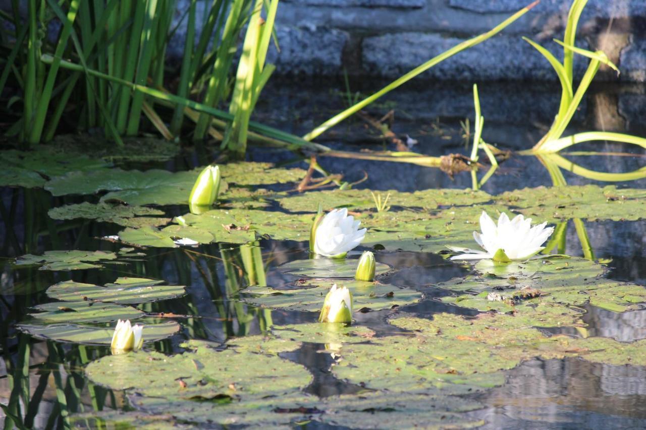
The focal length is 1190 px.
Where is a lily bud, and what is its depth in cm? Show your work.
Position in the image: (205, 187)
Edges: (197, 205), (216, 166)
Size in pixels = √((216 − 197)² + (205 − 166)²) = 43 px
True size ≈ 6.1 cm
Distance from the camera = focal length × true size ÷ size in pixels = 1190 × 6.1 ÷ 43 = 168.8 cm
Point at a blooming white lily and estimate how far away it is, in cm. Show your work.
Position in the image: (507, 239)
Edges: (451, 257), (553, 231)
Size in pixels = √((553 − 451)² + (257 − 231)²) = 105 px
True size ≈ 12.5 cm
Distance from the camera = focal length × true size ÷ size in pixels = 1190 × 12.5 ÷ 105 = 141.7 cm
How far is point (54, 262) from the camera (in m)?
1.395
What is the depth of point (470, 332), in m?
1.219
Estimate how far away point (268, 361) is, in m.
1.144
